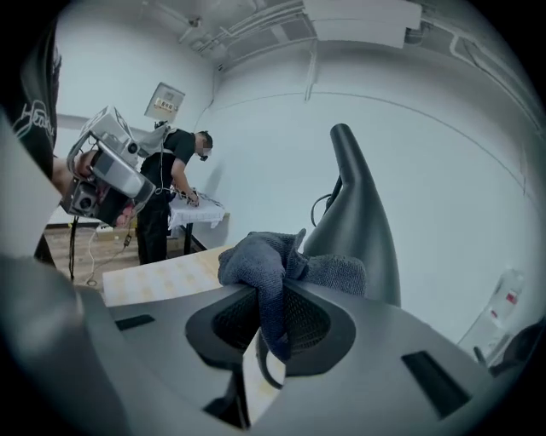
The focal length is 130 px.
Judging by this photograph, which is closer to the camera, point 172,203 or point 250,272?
point 250,272

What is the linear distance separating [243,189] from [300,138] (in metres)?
0.75

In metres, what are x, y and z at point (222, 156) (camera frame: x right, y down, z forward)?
(-0.632, -0.772, 1.501)

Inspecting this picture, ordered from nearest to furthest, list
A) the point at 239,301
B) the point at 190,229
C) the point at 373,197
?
the point at 239,301 → the point at 373,197 → the point at 190,229

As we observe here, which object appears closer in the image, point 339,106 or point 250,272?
point 250,272

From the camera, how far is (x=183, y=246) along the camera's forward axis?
1674mm

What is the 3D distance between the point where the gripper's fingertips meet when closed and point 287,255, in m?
0.03

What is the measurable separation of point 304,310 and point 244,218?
129.1 centimetres

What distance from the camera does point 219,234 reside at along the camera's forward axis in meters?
1.53

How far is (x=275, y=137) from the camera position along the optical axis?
3.725 feet

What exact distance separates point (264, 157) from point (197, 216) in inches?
33.33

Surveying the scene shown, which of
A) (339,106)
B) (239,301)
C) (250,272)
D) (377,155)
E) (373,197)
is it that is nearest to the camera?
(239,301)

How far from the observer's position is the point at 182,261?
42.7 centimetres

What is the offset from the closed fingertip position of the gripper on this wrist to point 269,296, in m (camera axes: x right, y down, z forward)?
(0.005, 0.005, -0.022)

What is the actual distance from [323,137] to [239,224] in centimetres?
115.6

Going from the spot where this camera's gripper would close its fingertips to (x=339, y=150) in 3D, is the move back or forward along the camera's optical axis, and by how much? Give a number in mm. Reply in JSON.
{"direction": "forward", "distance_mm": 92}

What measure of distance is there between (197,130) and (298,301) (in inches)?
109.15

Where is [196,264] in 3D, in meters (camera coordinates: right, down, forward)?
(-0.296, 0.190, 0.449)

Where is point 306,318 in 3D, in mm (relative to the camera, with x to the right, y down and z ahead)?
(22, 65, 67)

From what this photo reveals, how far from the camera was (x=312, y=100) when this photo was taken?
0.94 m

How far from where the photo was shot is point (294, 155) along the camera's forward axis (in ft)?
3.44

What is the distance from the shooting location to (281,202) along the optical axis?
3.653 feet

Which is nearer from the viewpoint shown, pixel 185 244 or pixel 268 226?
pixel 268 226

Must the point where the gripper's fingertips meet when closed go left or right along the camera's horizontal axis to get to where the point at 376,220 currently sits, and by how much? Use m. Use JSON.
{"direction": "right", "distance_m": 0.129}

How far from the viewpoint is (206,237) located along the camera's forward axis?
169.4cm

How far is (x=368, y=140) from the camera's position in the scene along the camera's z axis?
749 millimetres

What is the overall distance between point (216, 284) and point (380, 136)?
4.408 feet
